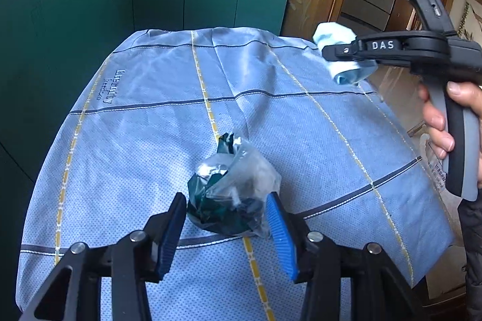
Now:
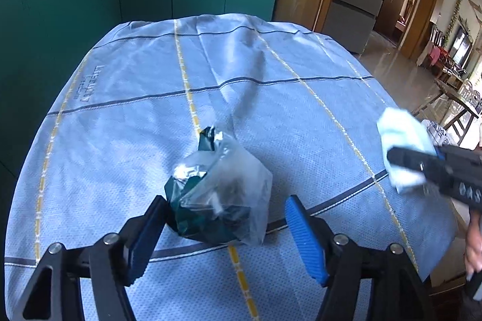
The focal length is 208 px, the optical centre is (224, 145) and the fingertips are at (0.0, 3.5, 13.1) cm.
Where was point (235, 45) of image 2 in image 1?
[249, 59]
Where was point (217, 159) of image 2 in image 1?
[236, 160]
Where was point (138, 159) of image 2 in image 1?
[161, 159]
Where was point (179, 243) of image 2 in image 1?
[199, 234]
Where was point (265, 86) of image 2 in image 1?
[276, 98]
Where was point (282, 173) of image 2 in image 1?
[290, 176]
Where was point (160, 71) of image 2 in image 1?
[180, 79]
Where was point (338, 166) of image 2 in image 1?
[340, 173]
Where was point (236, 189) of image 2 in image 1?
[252, 185]
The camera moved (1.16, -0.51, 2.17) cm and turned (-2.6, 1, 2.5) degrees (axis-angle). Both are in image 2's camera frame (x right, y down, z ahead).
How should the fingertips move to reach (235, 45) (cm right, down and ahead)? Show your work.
In image 1: (249, 59)
Lens distortion: small
Corrected for the turn = (249, 59) rotated by (2.6, -1, -2.5) degrees = (242, 47)
Disparity in x = 242 − 235 = 7 px, too small to triangulate
Depth ≈ 29.3 cm
Right of the camera ≈ 1.6 cm
Down from the camera ≈ -15.4 cm
From the fingertips = (right, down, depth) − fingertips = (1.6, -15.4, 29.3) − (0.0, 3.5, 13.1) = (1.6, -18.9, 16.2) cm
Between the fingers? no
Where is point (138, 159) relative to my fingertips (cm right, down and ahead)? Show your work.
In image 1: (161, 159)
Lens distortion: too large to triangulate
Depth ≈ 16.2 cm
Right of the camera ≈ -7.2 cm
Down from the camera ≈ 1.1 cm
From the fingertips = (right, down, depth) − fingertips = (-7.2, 1.1, 16.2) − (0.0, 3.5, 13.1) = (-7.2, -2.4, 3.1) cm
Between the fingers? no
